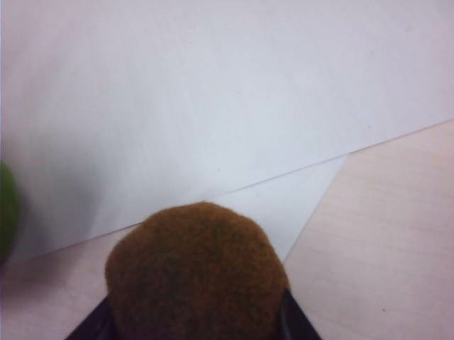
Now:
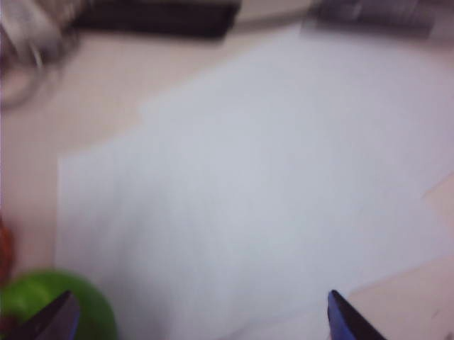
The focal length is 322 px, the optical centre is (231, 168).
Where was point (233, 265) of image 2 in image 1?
[191, 126]
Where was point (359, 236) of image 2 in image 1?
[364, 89]
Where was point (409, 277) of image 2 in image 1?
[425, 140]
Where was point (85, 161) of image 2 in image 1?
out of view
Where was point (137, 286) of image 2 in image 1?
[56, 153]
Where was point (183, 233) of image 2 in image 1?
[120, 84]
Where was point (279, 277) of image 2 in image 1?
[254, 141]
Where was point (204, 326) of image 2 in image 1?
[151, 202]
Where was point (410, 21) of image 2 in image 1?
out of view
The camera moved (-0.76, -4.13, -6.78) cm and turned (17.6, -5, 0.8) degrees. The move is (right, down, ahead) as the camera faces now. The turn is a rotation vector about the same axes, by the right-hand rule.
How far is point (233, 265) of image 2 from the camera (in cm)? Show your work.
Match in image 1: (191, 126)
Lens distortion: small
Corrected for the turn = (191, 126) rotated by (-17.6, 5, -0.8) degrees = (219, 226)
Disparity in y = 226 - 265 = -39 px
Pixels from centre = 226 - 168 = 58 px
Depth = (focal length * move down - pixels from centre * move ahead) / disparity = (322 * (-4.13) - 58 * (-6.78)) / (-39) = (-1329.86 - (-393.24)) / (-39) = -936.62 / (-39) = 24.0 cm
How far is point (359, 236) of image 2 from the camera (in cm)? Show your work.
Match in image 1: (364, 89)
Lens distortion: small
Corrected for the turn = (364, 89) rotated by (-17.6, 5, -0.8) degrees = (394, 186)
Disparity in y = 186 - 236 = -50 px
Pixels from centre = 186 - 168 = 18 px
Depth = (focal length * move down - pixels from centre * move ahead) / disparity = (322 * (-4.13) - 18 * (-6.78)) / (-50) = (-1329.86 - (-122.04)) / (-50) = -1207.82 / (-50) = 24.2 cm
